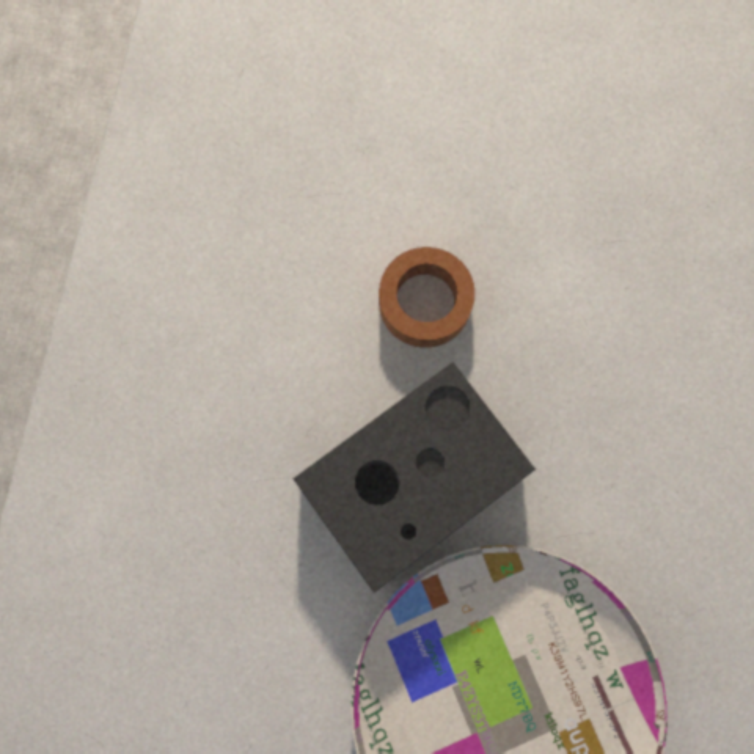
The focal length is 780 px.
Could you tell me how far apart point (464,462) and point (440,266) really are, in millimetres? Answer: 106
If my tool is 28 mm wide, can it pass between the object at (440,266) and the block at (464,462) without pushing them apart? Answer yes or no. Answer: no
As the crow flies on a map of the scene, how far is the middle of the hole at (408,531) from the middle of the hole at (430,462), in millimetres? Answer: 34
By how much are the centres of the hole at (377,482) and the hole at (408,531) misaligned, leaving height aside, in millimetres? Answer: 27
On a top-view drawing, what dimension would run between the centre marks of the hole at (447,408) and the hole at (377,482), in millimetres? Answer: 49
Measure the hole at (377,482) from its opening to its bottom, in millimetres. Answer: 24
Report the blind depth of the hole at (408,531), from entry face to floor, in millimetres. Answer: 9
